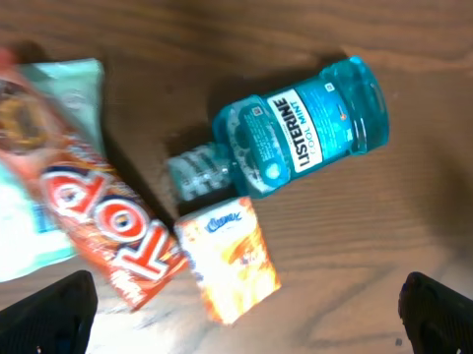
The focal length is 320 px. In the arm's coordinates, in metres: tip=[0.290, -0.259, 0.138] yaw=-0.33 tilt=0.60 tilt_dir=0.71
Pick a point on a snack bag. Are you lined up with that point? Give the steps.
Snack bag: pixel (218, 231)
Spot straight below the gripper: (184, 238)
Gap right in the image ≈ 0.022 m
Gap up in the image ≈ 0.004 m
Image right, in the arm's axes = (cos(yaw), sin(yaw)) = (cos(-0.33), sin(-0.33)) = (0.946, -0.324)
Image up, in the arm's axes = (-sin(yaw), cos(yaw)) = (0.324, 0.946)
Move = gap right * image right + gap up * image up = 0.022 * (0.946, -0.324) + 0.004 * (0.324, 0.946) = (0.022, -0.003) m
Goal = tip + move = (0.290, -0.259) + (0.022, -0.003) = (0.312, -0.262) m
Length of the move = sqrt(0.022^2 + (-0.003)^2) = 0.022 m
Lined up (within 0.02 m)? 0.022 >= 0.02, so no
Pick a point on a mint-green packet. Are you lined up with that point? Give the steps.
Mint-green packet: pixel (28, 245)
Spot straight below the gripper: (184, 238)
Gap right in the image ≈ -0.088 m
Gap up in the image ≈ -0.002 m
Image right, in the arm's axes = (cos(yaw), sin(yaw)) = (cos(-0.33), sin(-0.33)) = (0.946, -0.324)
Image up, in the arm's axes = (-sin(yaw), cos(yaw)) = (0.324, 0.946)
Move = gap right * image right + gap up * image up = -0.088 * (0.946, -0.324) + (-0.002) * (0.324, 0.946) = (-0.084, 0.027) m
Goal = tip + move = (0.290, -0.259) + (-0.084, 0.027) = (0.206, -0.232) m
Length of the move = sqrt((-0.084)^2 + 0.027^2) = 0.088 m
Lined up (within 0.02 m)? 0.088 >= 0.02, so no
